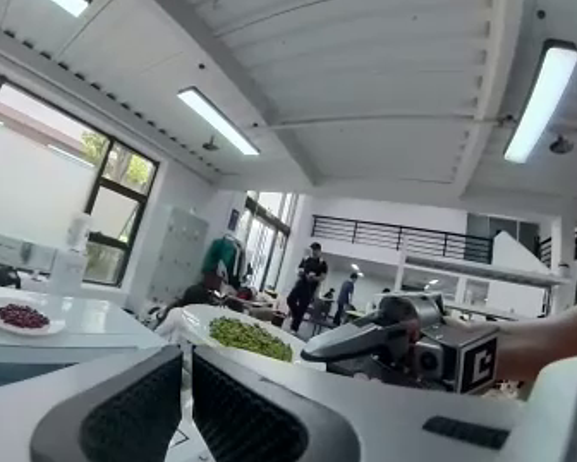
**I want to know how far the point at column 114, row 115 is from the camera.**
2.66 meters

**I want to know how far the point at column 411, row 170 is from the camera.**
3.48 meters

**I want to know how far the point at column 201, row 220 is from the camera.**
4.05 meters

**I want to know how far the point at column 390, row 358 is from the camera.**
0.26 meters

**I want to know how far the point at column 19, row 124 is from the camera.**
1.80 meters

